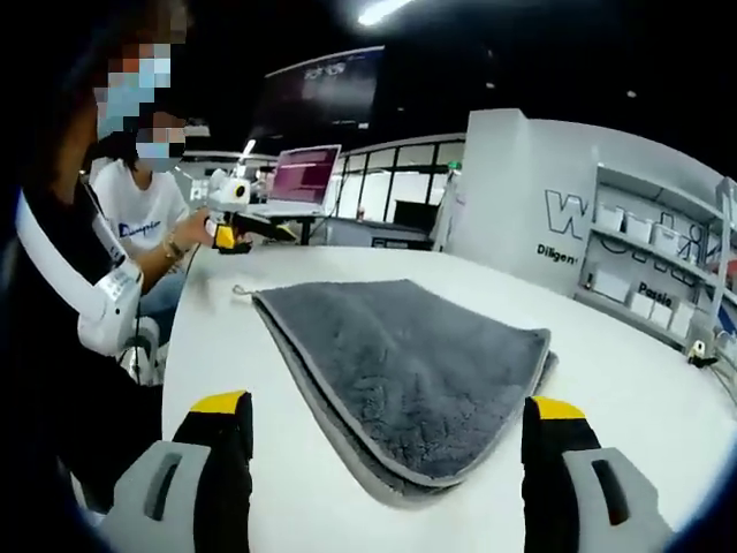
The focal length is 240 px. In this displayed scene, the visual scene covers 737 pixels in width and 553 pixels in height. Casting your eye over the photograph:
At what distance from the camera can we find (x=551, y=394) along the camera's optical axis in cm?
22.0

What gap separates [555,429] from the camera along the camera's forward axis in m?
0.064

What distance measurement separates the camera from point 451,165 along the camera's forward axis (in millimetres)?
3425

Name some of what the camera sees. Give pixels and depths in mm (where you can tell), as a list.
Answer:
- seated person (129, 207)
- laptop (301, 156): 815 mm

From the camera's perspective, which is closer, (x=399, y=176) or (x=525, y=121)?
(x=525, y=121)

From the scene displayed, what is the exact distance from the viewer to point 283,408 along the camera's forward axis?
6.62 inches

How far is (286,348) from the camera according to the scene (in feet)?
0.799

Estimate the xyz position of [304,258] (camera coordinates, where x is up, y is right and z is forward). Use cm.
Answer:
(8.4, -21.4, 66.2)

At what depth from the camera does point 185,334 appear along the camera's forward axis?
0.712 feet

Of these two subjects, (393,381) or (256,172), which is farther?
(256,172)

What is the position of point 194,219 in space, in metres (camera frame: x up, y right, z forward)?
(0.128, -0.346, 0.341)

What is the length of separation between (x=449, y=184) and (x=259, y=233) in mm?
2659

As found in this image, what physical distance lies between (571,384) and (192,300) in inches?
22.45

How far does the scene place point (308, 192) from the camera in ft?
2.604

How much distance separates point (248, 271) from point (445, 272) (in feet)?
1.973

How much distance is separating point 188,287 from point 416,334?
39.7 centimetres

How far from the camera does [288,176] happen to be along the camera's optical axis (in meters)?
0.846

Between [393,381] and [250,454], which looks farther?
[393,381]
